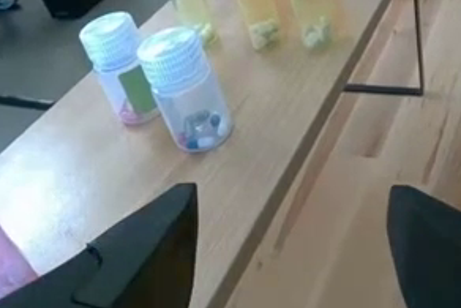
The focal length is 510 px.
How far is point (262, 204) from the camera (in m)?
0.23
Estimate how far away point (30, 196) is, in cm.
28.4
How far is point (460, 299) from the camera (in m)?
0.08
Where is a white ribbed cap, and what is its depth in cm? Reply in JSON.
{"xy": [111, 35], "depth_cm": 28.3}
